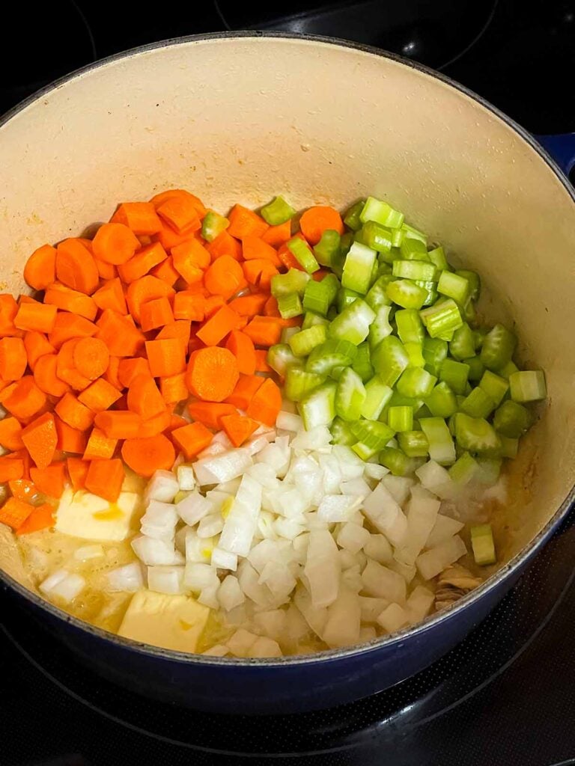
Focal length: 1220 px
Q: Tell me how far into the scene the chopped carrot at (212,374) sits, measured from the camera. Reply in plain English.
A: About 51 cm from the camera.
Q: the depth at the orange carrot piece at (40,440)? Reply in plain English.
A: Its depth is about 49 cm.
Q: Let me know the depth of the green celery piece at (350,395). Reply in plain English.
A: Looks like 50 cm.
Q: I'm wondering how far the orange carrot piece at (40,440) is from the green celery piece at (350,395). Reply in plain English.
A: Looks like 13 cm.
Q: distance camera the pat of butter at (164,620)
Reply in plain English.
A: Its depth is about 46 cm.
